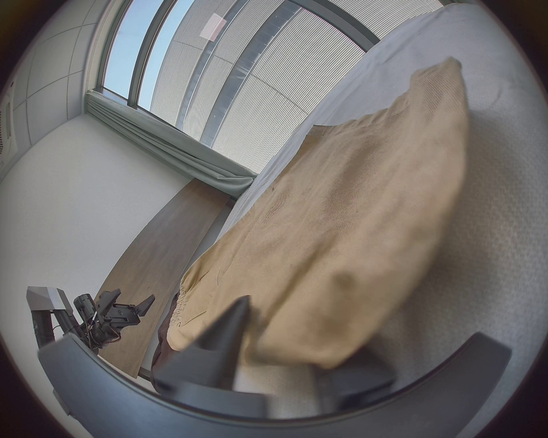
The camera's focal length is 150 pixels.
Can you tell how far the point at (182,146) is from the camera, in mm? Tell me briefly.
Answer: I'd say 1029 mm.
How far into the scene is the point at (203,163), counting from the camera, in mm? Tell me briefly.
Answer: The depth is 1111 mm.
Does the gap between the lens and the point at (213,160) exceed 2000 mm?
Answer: no
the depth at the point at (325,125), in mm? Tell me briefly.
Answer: Estimated at 257 mm.
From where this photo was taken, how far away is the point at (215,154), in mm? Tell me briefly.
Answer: Somewhere near 1085 mm.
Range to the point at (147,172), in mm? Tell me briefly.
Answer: Roughly 1029 mm.
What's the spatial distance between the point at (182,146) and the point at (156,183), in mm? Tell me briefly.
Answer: Looks like 380 mm.
